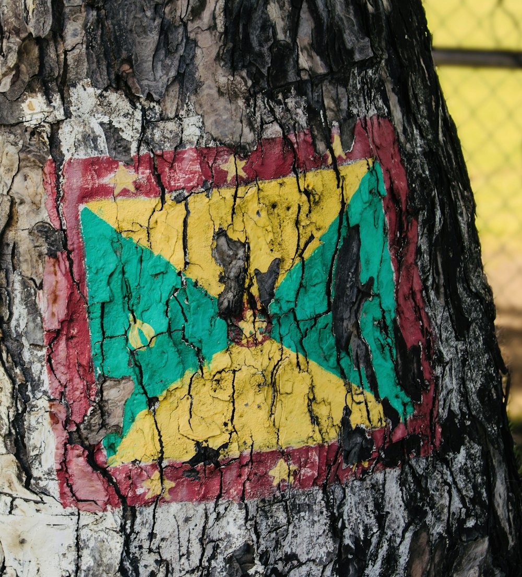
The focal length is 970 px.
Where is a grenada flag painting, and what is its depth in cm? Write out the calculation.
Position in the image: (236, 322)
Opposite edges: (51, 391), (415, 250)
Size in the image = √((415 − 51)² + (391 − 250)²) = 390 px
True size ≈ 42.5 cm
Depth = focal length × true size / size in the image = 970 × 42.5 / 390 = 105.7 cm
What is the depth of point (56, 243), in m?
1.037
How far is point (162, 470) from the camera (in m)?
1.058
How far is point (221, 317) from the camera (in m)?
1.052
